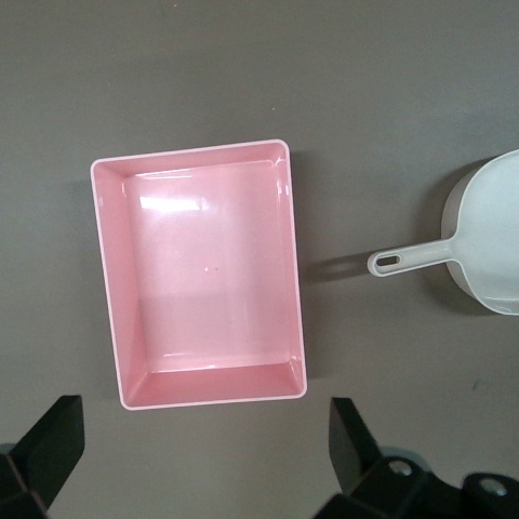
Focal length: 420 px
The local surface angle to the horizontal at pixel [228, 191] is 0 degrees.
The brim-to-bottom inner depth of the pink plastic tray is 8.9 cm.
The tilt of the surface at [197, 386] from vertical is 6 degrees.
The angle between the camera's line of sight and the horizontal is 84 degrees.
